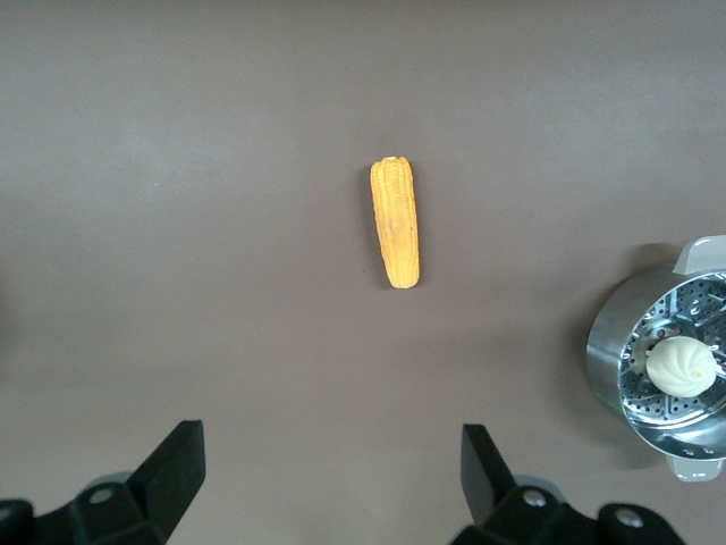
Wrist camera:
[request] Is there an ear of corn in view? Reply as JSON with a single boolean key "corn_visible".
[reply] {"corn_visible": true}
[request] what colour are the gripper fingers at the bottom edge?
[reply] Black
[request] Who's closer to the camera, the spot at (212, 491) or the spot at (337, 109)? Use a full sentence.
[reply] Looking at the spot at (212, 491) and the spot at (337, 109), what sits nearer the lens is the spot at (337, 109).
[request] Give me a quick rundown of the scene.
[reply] A yellow ear of corn lies on a plain grey surface near the upper middle. At the right edge, partly cut off, is a round metal steamer-like pot with a perforated base, light handles and a white swirled bun inside. Two black gripper fingers poke in from the bottom.
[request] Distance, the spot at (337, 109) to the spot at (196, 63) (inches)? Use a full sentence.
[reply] distance from the spot at (337, 109) to the spot at (196, 63) is roughly 6.9 inches
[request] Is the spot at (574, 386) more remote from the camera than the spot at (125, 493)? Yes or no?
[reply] Yes
